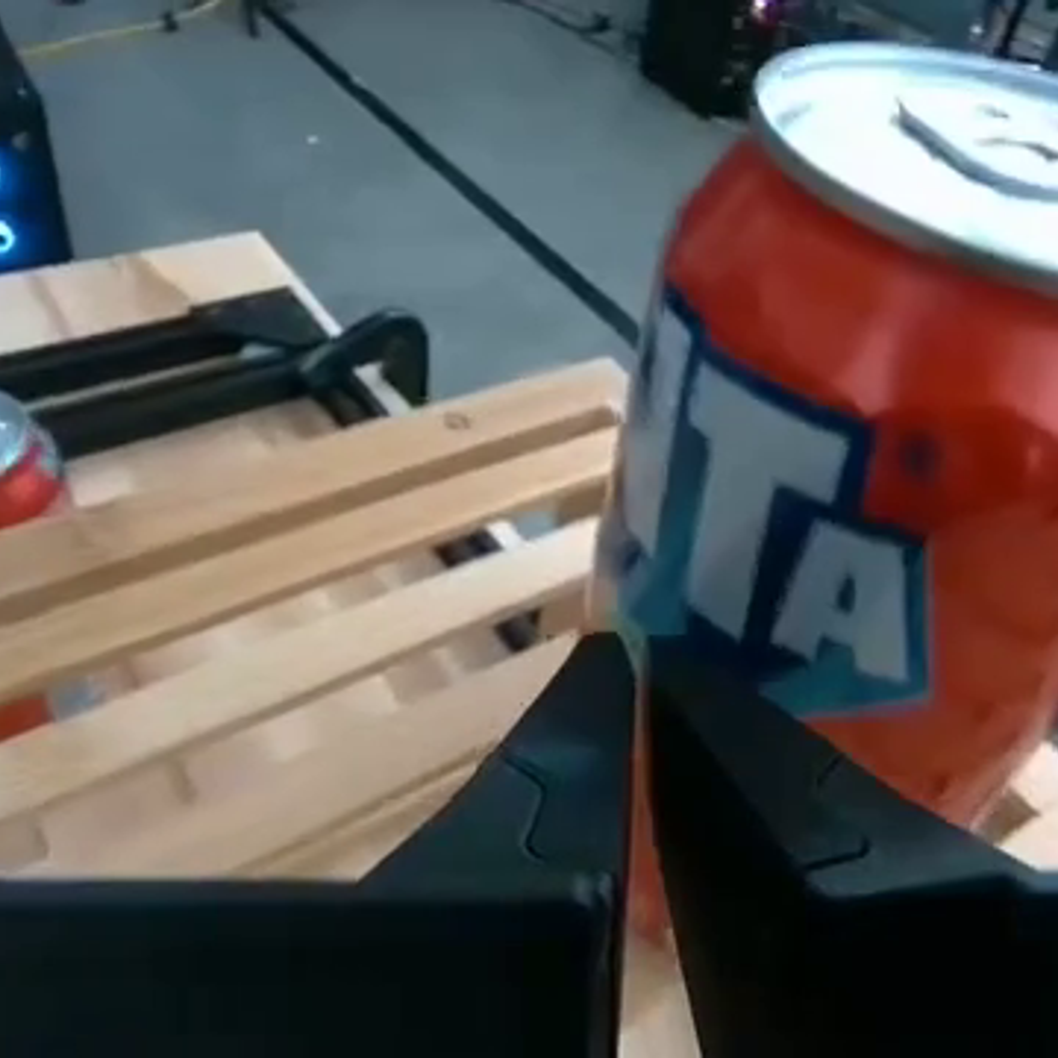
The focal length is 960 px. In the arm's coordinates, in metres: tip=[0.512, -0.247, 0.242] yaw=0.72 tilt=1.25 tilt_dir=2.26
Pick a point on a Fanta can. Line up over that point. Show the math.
Fanta can: at (956, 442)
Going straight down, the gripper lands at: (588, 965)
Gap right in the image ≈ 0.023 m
Gap up in the image ≈ 0.000 m
Image right, in the arm's axes = (cos(yaw), sin(yaw)) = (cos(0.72), sin(0.72)) = (0.752, 0.659)
Image up, in the arm's axes = (-sin(yaw), cos(yaw)) = (-0.659, 0.752)
Move = gap right × image right + gap up × image up = 0.023 × (0.752, 0.659) + 0.000 × (-0.659, 0.752) = (0.017, 0.015) m
New position = tip + move = (0.512, -0.247) + (0.017, 0.015) = (0.529, -0.232) m
Length of the move = √(0.017² + 0.015²) = 0.023 m
Lined up before the move (within 0.02 m)? 0.023 ≥ 0.02, so no
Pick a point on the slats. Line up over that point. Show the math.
Slats: at (160, 636)
Going straight down, the gripper lands at: (588, 965)
Gap right in the image ≈ -0.086 m
Gap up in the image ≈ 0.060 m
Image right, in the arm's axes = (cos(yaw), sin(yaw)) = (cos(0.72), sin(0.72)) = (0.752, 0.659)
Image up, in the arm's axes = (-sin(yaw), cos(yaw)) = (-0.659, 0.752)
Move = gap right × image right + gap up × image up = -0.086 × (0.752, 0.659) + 0.060 × (-0.659, 0.752) = (-0.104, -0.012) m
New position = tip + move = (0.512, -0.247) + (-0.104, -0.012) = (0.408, -0.259) m
Length of the move = √((-0.104)² + (-0.012)²) = 0.105 m
Lined up before the move (within 0.02 m)? 0.105 ≥ 0.02, so no
